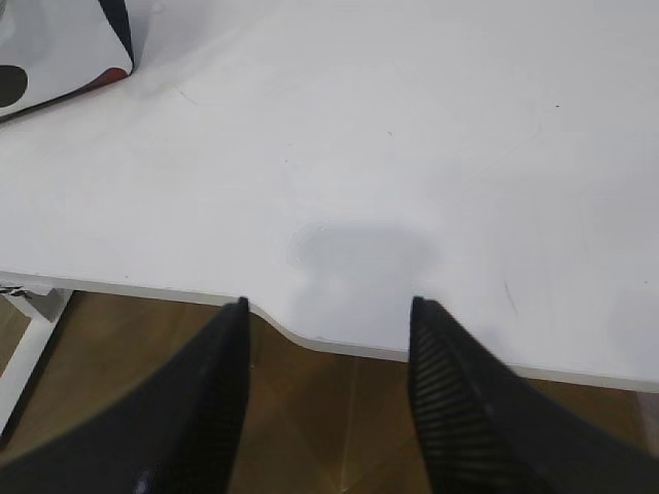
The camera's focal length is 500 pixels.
the point at x=422, y=145 z-depth: 43.6cm
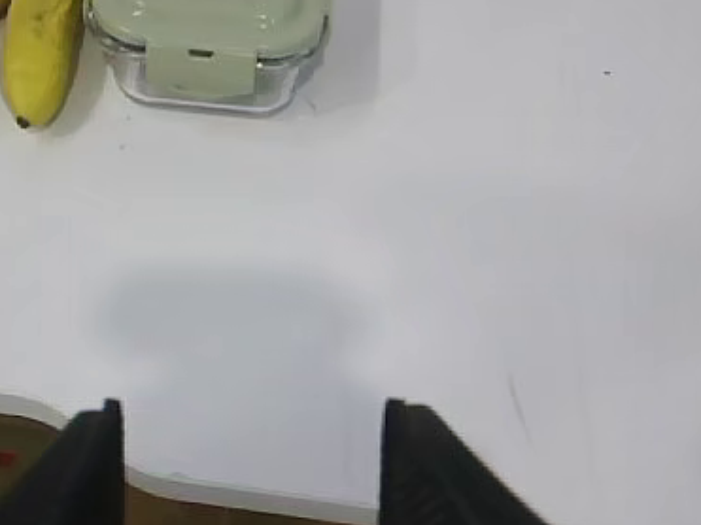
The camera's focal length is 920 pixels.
the point at x=14, y=363 z-depth: 34.7cm
